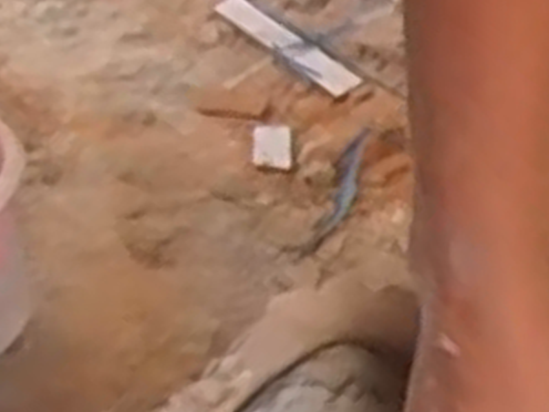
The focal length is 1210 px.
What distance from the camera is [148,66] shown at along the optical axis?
1458 millimetres

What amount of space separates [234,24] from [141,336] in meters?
0.55

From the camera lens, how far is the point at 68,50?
1.48 meters

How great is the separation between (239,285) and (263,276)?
0.03 meters

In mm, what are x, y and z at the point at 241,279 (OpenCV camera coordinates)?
(-32, 72, 1178)

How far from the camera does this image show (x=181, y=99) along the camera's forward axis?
1408mm

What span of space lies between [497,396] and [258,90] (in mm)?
1021

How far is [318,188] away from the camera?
4.199 feet

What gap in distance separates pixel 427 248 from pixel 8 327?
0.67 m

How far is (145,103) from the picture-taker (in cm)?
140.2

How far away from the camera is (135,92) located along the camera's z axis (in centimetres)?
142.1

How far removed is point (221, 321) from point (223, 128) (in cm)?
30.9

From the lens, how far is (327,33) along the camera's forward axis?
146.5 centimetres

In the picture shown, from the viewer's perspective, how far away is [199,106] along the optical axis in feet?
4.58

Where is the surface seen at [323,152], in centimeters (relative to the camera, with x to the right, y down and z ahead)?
(5.2, -5.7, 131.2)

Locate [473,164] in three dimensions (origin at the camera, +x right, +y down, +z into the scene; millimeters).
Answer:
(65, -13, 401)

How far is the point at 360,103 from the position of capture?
1.36 metres
